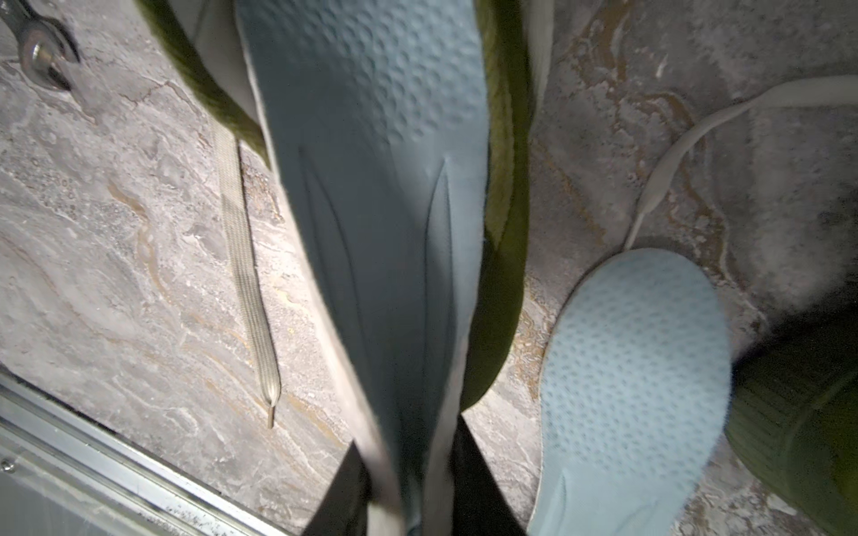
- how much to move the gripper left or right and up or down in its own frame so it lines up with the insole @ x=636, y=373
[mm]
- To center the insole @ x=636, y=373 on the tool axis, the gripper moves 108 mm right and 25 mm down.
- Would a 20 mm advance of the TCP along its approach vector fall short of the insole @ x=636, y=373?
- Yes.
